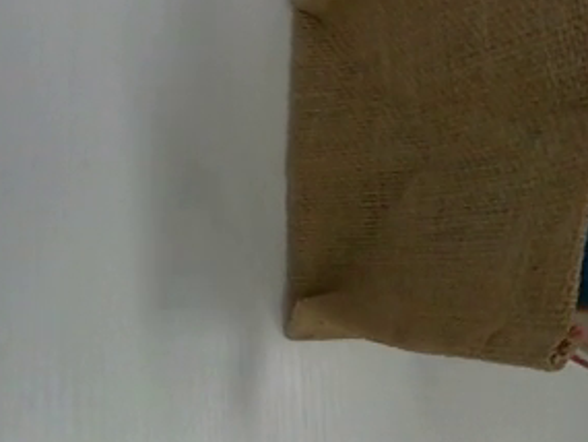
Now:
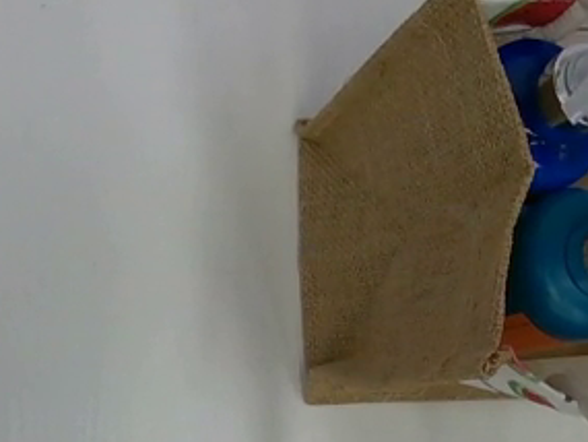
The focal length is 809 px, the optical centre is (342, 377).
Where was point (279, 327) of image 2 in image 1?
[258, 244]
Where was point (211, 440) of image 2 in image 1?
[172, 378]
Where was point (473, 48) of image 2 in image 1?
out of view
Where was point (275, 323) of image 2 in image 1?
[253, 239]
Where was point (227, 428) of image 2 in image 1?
[192, 364]
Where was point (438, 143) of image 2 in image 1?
[495, 43]
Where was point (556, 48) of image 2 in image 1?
out of view
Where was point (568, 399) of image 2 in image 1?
out of view
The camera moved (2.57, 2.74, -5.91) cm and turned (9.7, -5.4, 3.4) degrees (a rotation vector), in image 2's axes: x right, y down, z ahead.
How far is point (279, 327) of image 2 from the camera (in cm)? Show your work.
Match in image 1: (258, 244)
Lens distortion: small
Corrected for the turn = (258, 244) rotated by (-9.7, 5.4, -3.4) degrees = (332, 385)
Parallax in y = 385 - 327 = 58 px
Pixels from centre = 385 - 377 = 8 px
Depth = (focal length * move down - pixels from centre * move ahead) / parallax = (809 * 2.74 - 8 * (-5.91)) / 58 = (2216.66 - (-47.28)) / 58 = 2263.94 / 58 = 39.0 cm
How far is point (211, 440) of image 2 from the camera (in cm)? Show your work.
Match in image 1: (172, 378)
Lens distortion: small
Corrected for the turn = (172, 378) rotated by (-9.7, 5.4, -3.4) degrees = (253, 523)
Parallax in y = 523 - 440 = 83 px
Pixels from centre = 523 - 377 = 146 px
Depth = (focal length * move down - pixels from centre * move ahead) / parallax = (809 * 2.74 - 146 * (-5.91)) / 83 = (2216.66 - (-862.86)) / 83 = 3079.52 / 83 = 37.1 cm
